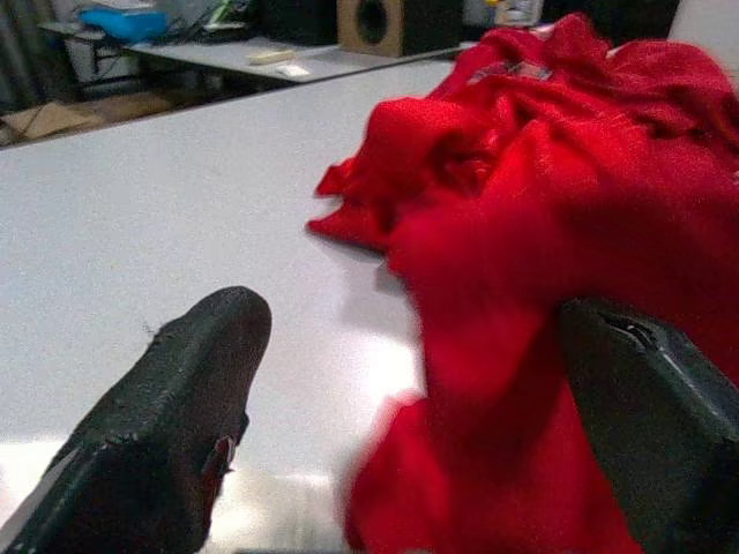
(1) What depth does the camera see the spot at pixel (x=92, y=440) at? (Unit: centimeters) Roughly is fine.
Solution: approx. 6 cm
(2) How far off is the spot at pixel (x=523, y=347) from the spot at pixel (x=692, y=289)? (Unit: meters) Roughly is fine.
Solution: approx. 0.04 m
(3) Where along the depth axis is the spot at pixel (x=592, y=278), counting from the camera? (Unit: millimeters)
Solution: approx. 95 mm
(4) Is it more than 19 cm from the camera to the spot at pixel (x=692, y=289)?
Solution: no
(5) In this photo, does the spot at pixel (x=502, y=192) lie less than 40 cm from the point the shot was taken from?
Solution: yes
